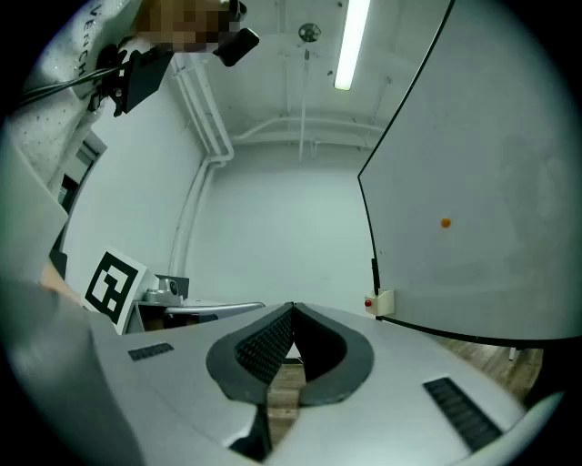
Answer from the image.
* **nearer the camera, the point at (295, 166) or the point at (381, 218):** The point at (381, 218)
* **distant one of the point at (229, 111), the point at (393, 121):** The point at (229, 111)
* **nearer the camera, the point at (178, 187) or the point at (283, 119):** The point at (178, 187)
